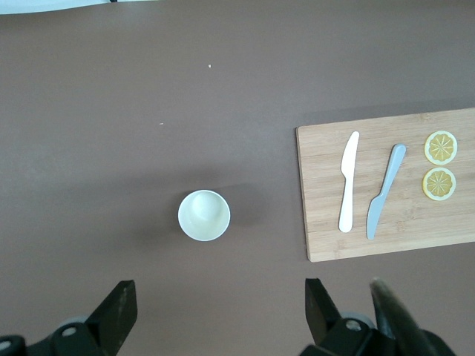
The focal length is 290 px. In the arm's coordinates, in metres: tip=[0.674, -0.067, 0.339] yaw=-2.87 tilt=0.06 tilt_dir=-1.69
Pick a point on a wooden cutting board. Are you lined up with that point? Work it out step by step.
Wooden cutting board: pixel (386, 222)
Where the gripper would land: (226, 207)
Error right in the image ≈ 0.276 m
Error up in the image ≈ -0.041 m
Image right, in the arm's axes = (cos(yaw), sin(yaw)) = (cos(-2.87), sin(-2.87)) = (-0.963, -0.268)
Image up, in the arm's axes = (-sin(yaw), cos(yaw)) = (0.268, -0.963)
Move = error right × image right + error up × image up = 0.276 × (-0.963, -0.268) + (-0.041) × (0.268, -0.963) = (-0.277, -0.034) m
New position = tip + move = (0.674, -0.067) + (-0.277, -0.034) = (0.397, -0.101) m
Distance to move = √((-0.277)² + (-0.034)²) = 0.279 m
Lined up (within 0.02 m)? 0.279 ≥ 0.02, so no
